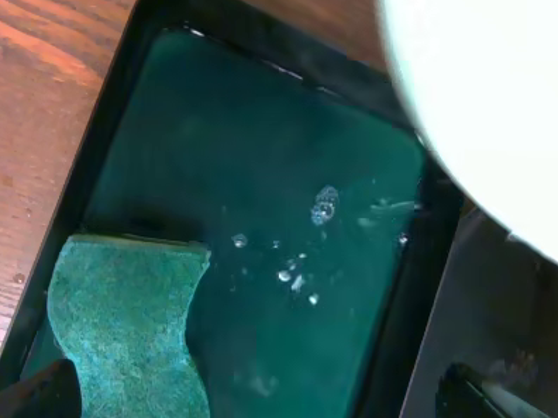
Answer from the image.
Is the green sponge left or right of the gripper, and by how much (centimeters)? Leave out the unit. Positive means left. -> 6.1
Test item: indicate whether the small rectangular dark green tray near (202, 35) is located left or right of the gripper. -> left
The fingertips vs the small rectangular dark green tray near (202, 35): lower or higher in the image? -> lower
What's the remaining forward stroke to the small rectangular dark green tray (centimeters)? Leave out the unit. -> 19.4
